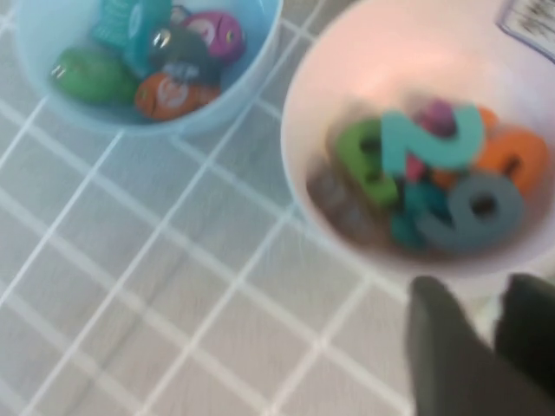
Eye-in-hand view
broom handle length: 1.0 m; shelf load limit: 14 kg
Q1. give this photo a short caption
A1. colourful toys sorted into two bowls

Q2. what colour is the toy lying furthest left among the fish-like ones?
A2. green

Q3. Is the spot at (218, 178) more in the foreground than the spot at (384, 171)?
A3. Nope

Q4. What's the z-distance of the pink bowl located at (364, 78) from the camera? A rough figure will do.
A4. 9 in

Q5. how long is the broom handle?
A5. 1.0 m

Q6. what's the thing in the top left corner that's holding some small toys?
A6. a light blue bowl

